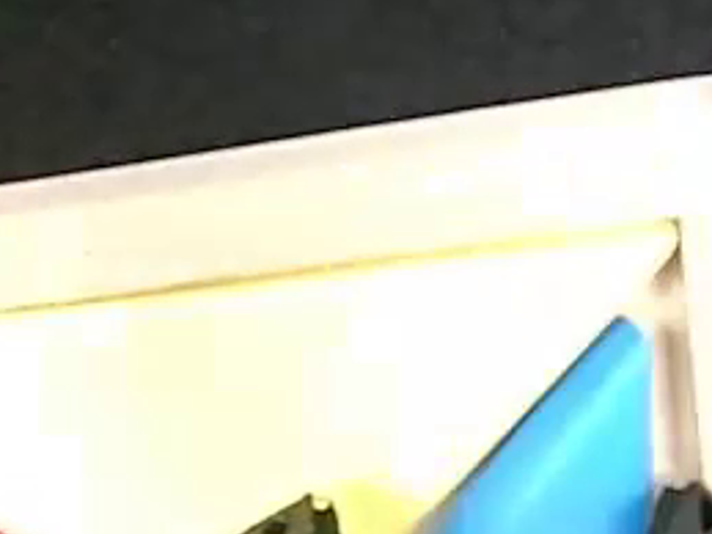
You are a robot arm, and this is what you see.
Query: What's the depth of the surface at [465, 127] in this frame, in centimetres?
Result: About 11.7 centimetres.
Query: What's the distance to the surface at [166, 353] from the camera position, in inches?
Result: Around 5.1 inches.
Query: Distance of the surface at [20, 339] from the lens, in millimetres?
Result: 131 millimetres or so.
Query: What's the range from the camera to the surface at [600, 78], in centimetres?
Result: The surface at [600, 78] sits about 11.9 centimetres away.
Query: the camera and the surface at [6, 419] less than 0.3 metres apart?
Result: Yes.
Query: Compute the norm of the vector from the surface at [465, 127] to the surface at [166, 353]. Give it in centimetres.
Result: About 3.9 centimetres.
